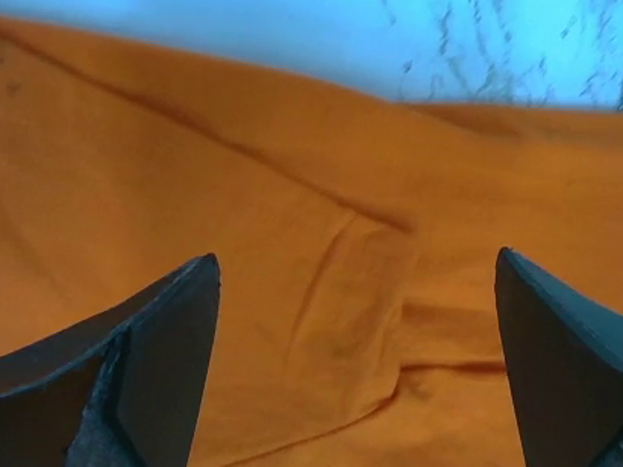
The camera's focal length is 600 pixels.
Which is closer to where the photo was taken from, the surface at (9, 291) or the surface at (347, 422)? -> The surface at (9, 291)
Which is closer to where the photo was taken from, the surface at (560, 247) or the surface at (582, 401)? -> The surface at (582, 401)
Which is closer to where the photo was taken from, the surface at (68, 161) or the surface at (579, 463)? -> The surface at (579, 463)
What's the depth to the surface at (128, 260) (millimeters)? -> 193mm
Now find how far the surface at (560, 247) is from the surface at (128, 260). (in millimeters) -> 174mm
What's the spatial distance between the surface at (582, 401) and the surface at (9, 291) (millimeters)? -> 158mm
